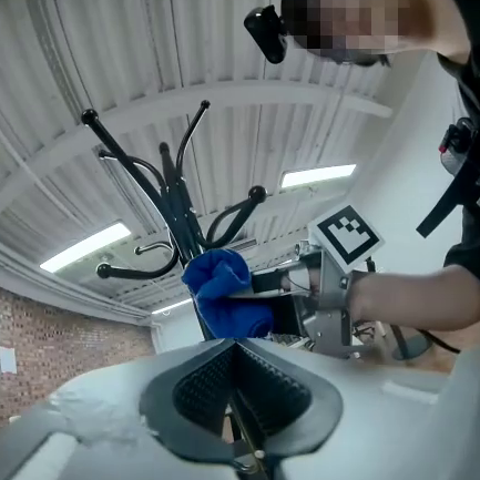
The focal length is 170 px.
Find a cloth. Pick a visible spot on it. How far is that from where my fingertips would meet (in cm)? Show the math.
Where the fingertips would meet: at (243, 331), depth ≈ 11.0 cm
Cloth: at (225, 292), depth ≈ 17.1 cm
Ahead = object depth − fingertip depth = 17.1 − 11.0 = 6.1 cm
Right of the fingertips ≈ -1.4 cm
Down from the fingertips ≈ -1.5 cm
Straight-line distance = √(ahead² + right² + down²) = √(6.1² + (-1.4)² + (-1.5)²) = 6.4 cm
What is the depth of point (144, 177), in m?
0.192
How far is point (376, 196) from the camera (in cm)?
230.1
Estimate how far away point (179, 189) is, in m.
0.284
